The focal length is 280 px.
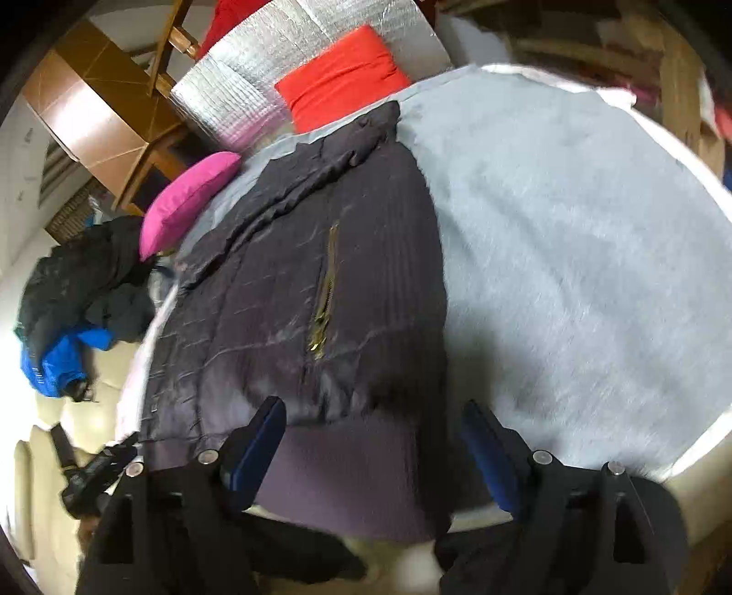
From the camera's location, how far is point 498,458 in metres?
0.075

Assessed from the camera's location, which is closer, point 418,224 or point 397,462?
point 397,462

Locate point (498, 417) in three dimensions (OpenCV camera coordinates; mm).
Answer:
(63, 46, 118)

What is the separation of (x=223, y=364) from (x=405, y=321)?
181mm

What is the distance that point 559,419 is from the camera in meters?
0.100

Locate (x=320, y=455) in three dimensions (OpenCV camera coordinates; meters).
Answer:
(-0.025, 0.074, 0.141)

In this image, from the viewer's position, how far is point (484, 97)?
0.989 ft

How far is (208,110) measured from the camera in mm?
752

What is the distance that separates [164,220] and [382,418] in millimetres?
792

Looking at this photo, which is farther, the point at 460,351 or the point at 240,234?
the point at 240,234

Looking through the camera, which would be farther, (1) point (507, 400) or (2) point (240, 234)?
(2) point (240, 234)

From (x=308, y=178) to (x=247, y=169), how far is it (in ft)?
1.463

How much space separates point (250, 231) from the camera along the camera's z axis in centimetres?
40.0

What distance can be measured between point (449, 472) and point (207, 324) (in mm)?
340

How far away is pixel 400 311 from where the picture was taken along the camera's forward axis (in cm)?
15.7

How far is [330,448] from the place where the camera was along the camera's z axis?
0.461ft

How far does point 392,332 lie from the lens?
152 millimetres

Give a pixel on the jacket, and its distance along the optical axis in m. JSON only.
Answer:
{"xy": [293, 293], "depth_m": 0.235}
